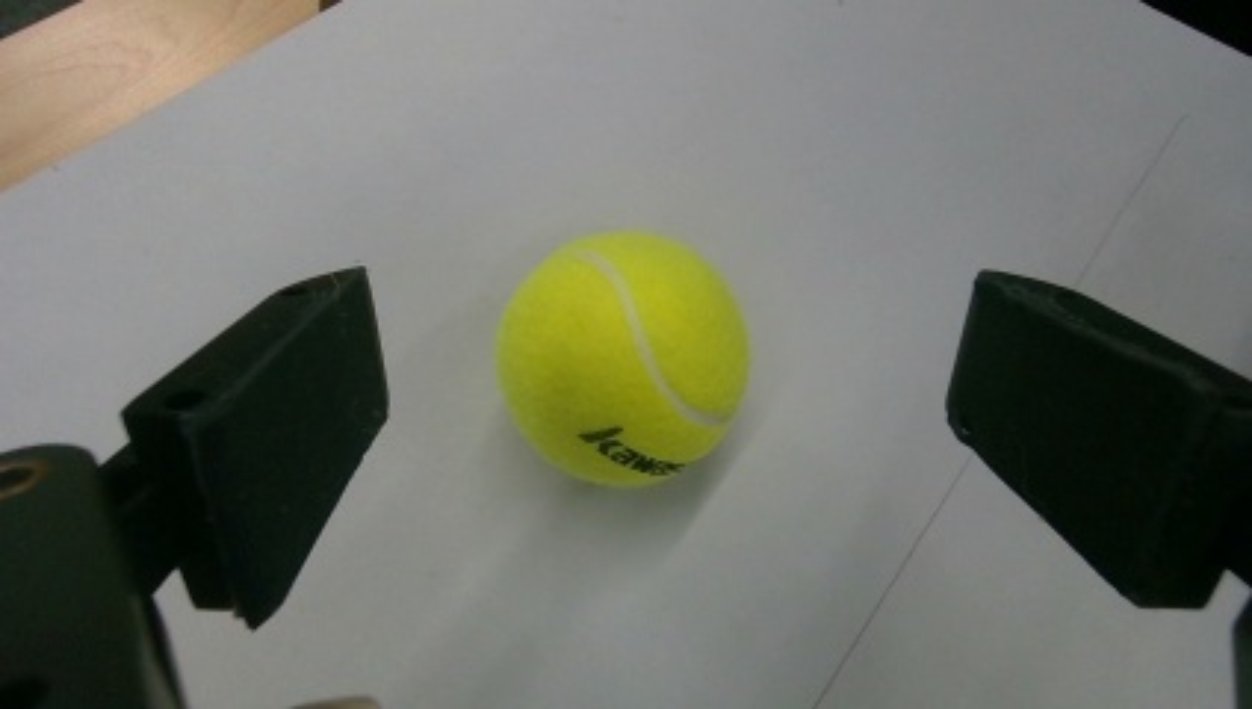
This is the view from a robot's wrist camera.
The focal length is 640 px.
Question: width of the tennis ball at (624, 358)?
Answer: ~6.1 centimetres

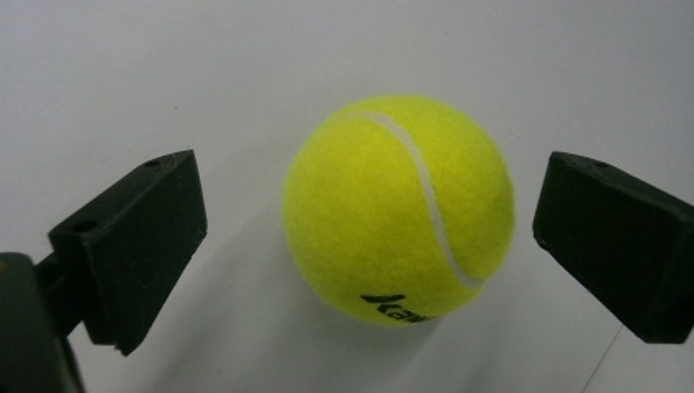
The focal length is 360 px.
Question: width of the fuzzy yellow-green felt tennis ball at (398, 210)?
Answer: ~5.7 centimetres

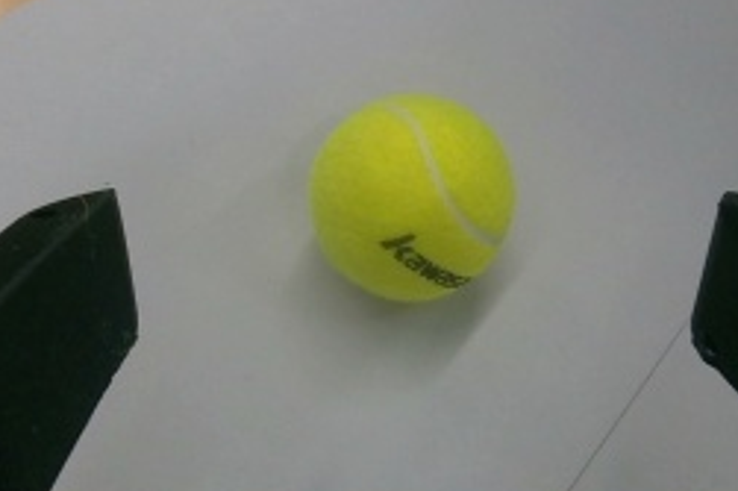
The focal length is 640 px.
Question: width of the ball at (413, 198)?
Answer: ~6.1 centimetres

